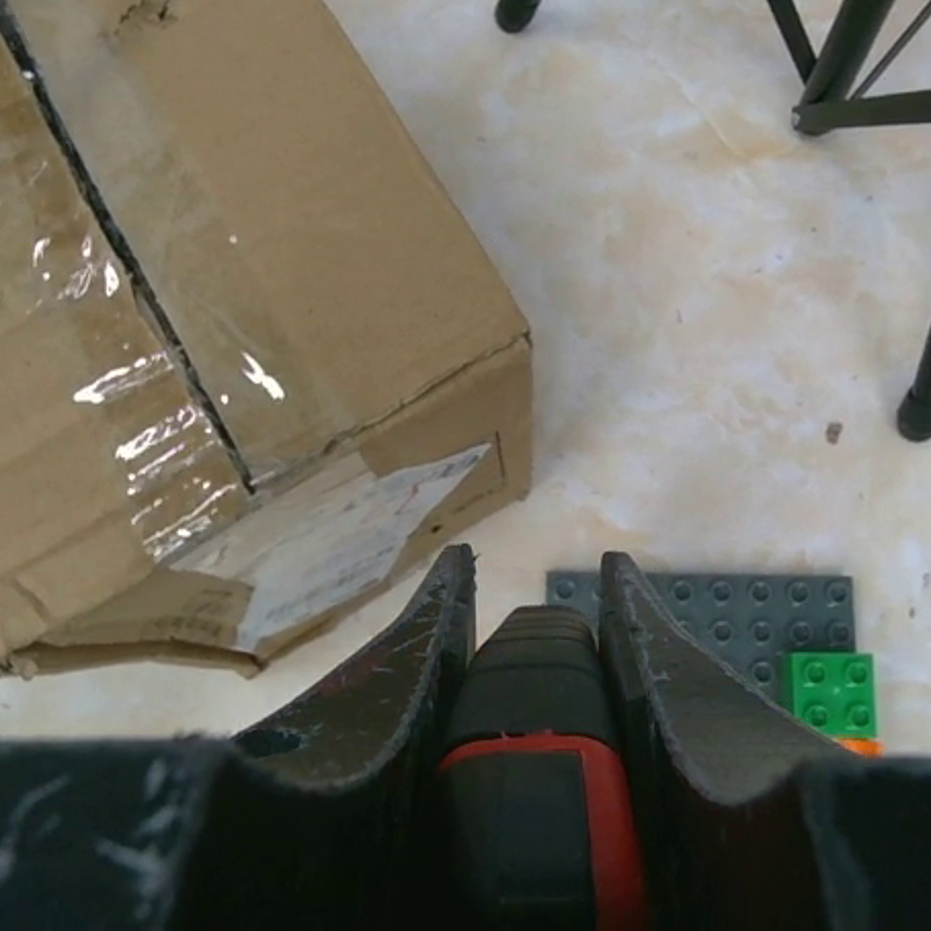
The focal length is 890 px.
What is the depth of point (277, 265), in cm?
21.7
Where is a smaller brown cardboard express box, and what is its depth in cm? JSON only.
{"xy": [165, 327], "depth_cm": 21.3}
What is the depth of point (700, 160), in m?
0.43
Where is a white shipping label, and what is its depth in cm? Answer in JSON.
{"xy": [314, 550], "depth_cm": 26.9}
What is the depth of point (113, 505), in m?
0.20
